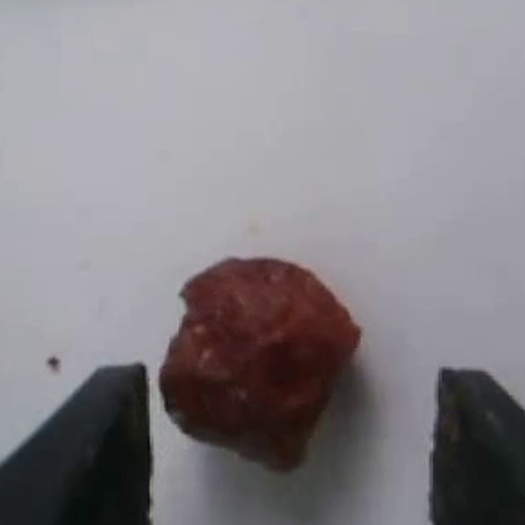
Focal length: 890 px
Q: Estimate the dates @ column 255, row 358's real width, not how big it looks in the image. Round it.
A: Looks like 0.02 m.
